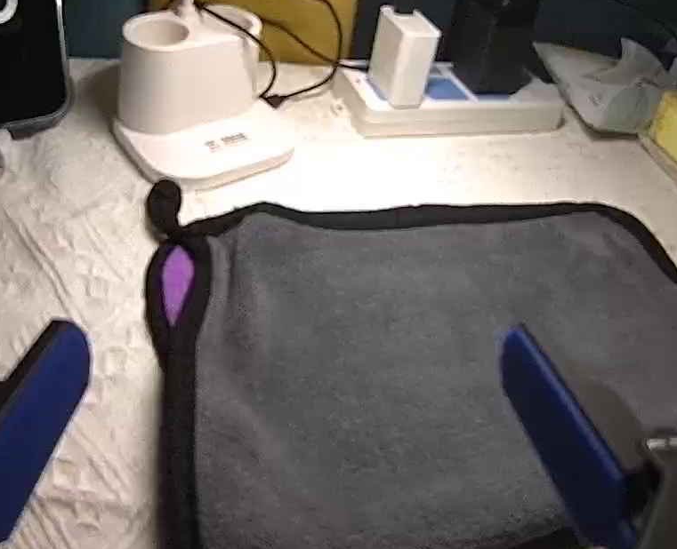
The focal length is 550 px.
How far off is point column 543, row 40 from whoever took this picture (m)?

around 0.551 meters

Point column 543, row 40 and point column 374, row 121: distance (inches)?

around 12.8 inches

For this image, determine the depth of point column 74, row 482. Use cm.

around 17.3 centimeters

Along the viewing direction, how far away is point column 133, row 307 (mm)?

around 234 millimeters

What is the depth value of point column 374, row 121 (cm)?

around 36.0 centimeters

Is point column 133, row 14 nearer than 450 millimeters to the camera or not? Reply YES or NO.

YES

